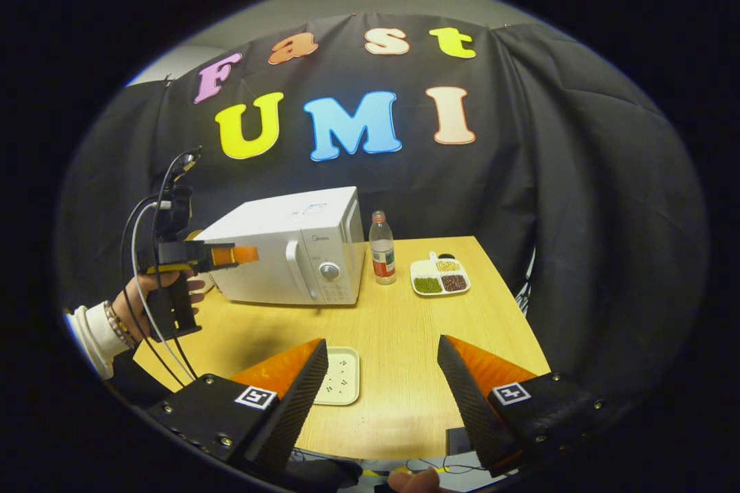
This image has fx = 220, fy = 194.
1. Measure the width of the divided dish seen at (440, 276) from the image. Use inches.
6.4
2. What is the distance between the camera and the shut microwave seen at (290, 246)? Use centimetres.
42.2
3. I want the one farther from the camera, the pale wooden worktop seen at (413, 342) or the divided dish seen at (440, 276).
divided dish
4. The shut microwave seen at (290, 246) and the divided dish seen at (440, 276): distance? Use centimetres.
39.3
